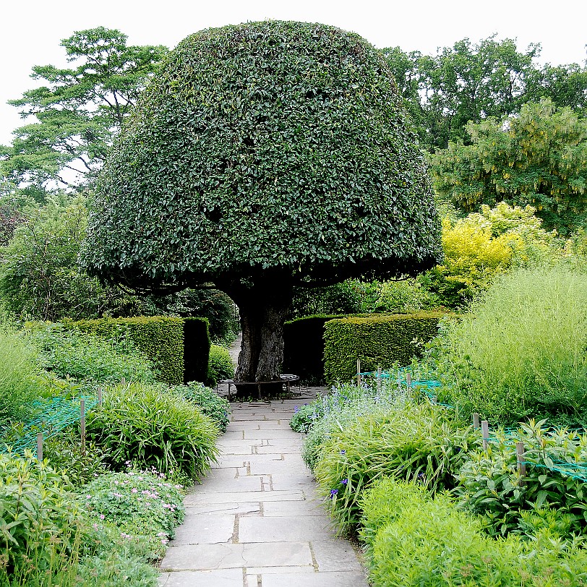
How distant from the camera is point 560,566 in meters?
2.26

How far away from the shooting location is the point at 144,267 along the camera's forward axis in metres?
9.48

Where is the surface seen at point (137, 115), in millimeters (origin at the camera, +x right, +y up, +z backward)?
(-2683, 3069, -9898)

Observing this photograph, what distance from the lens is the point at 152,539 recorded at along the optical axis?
362 cm

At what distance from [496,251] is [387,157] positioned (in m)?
4.83

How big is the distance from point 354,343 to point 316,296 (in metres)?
6.49

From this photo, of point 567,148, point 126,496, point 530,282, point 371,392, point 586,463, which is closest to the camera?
point 586,463

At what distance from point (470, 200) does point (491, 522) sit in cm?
1949

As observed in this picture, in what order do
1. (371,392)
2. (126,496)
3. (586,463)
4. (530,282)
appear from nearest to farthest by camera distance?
(586,463)
(126,496)
(530,282)
(371,392)

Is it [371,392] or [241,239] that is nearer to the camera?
[371,392]

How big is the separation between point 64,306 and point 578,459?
12.3 meters

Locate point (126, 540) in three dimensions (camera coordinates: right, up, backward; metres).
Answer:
(-0.96, -1.42, -3.31)

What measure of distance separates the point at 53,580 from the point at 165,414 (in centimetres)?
287

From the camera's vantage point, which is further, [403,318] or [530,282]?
[403,318]

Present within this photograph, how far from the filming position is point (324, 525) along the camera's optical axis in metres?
4.25

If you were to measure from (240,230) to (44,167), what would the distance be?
1521cm

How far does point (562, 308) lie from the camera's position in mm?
4309

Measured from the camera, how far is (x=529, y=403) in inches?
159

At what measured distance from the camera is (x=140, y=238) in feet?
30.9

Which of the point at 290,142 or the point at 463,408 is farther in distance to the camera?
the point at 290,142

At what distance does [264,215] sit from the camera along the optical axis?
9.02 meters

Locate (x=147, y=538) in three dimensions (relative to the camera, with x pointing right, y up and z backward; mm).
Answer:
(-901, -1513, -3555)

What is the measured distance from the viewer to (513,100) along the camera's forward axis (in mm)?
26766
